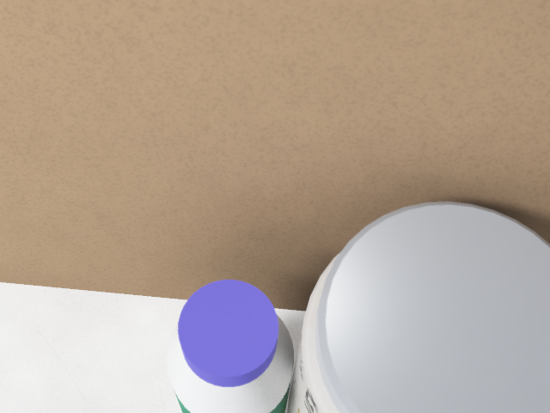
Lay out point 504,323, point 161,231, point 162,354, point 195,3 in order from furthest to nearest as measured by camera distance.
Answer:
1. point 162,354
2. point 161,231
3. point 504,323
4. point 195,3

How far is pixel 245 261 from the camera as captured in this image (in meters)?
0.304

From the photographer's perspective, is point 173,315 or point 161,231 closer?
point 161,231

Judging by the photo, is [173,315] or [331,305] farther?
[173,315]

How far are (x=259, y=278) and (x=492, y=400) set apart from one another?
0.130m

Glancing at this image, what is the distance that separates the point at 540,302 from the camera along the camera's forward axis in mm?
219

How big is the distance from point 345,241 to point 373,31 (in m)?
0.115

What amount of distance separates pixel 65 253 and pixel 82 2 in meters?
0.157

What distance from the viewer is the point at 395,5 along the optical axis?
16.7 centimetres

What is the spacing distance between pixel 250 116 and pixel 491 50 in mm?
65

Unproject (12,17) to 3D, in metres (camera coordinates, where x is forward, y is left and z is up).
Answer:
(0.182, 0.060, 0.043)

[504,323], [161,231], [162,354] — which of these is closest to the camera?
[504,323]

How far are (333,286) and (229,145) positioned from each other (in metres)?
0.049

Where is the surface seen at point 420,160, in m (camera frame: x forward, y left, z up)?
(0.224, -0.041, 0.013)

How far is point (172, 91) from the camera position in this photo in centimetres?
20.4

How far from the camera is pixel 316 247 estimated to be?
28.6 cm

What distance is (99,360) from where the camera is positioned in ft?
1.112

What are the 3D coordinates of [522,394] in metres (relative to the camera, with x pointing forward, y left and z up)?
(0.208, -0.064, -0.049)

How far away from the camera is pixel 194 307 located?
240mm

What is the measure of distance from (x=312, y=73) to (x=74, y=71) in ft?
0.196

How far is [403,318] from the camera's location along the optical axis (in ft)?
0.707

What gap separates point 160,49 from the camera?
7.41 inches

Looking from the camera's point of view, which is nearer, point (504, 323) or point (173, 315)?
point (504, 323)
